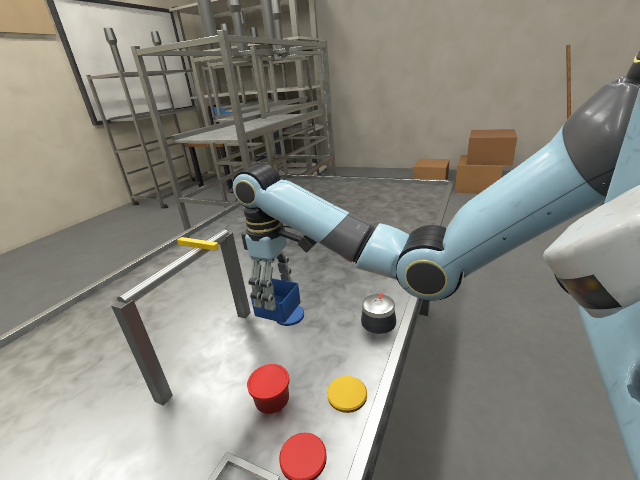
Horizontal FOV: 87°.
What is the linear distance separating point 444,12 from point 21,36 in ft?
16.576

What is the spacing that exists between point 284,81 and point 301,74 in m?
0.999

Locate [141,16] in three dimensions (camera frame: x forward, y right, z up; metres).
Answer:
(4.922, -2.627, 3.290)

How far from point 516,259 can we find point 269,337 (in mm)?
2535

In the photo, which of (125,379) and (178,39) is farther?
(178,39)

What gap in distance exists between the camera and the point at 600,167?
33.5cm

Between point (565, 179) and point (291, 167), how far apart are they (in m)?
5.415

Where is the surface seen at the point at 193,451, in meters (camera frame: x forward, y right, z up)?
(0.667, -0.252, -0.422)

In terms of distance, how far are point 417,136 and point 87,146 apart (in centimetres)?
469.9

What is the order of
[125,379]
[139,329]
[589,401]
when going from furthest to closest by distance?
[589,401]
[125,379]
[139,329]

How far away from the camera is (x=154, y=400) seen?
0.777 metres

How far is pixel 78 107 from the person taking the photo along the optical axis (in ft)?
14.218

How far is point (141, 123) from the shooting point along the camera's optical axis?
16.916 ft

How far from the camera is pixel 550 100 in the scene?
4.325 m

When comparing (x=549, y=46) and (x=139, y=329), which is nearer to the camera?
(x=139, y=329)

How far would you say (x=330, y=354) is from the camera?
0.864 m

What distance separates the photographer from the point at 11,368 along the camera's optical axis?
921 millimetres

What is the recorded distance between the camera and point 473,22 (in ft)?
14.107

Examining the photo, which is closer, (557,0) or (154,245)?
(154,245)

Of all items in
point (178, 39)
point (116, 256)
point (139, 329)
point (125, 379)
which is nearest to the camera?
point (139, 329)

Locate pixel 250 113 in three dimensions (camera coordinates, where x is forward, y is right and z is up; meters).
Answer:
(3.535, -0.735, 1.337)

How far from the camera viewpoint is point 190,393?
31.23 inches

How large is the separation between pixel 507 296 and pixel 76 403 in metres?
2.448
